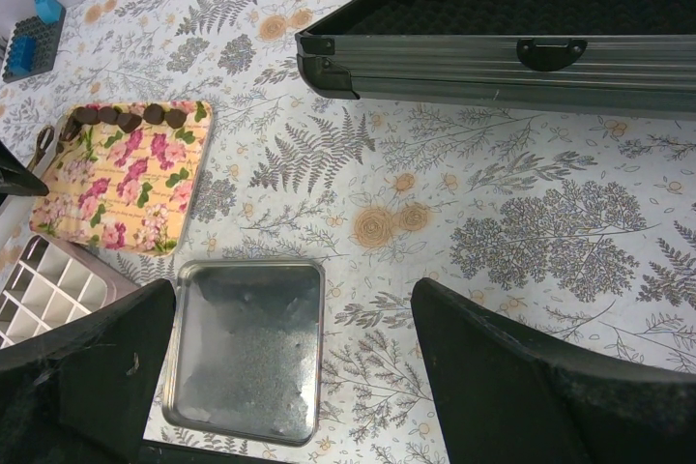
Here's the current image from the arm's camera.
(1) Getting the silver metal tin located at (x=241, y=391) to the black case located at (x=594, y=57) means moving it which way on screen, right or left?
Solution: Right.
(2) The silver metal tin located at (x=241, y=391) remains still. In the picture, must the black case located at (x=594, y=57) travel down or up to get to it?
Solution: Down.
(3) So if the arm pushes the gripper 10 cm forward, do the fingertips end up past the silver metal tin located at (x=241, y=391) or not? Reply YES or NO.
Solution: YES.
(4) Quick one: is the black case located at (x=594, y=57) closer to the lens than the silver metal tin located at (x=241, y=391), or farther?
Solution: Closer.
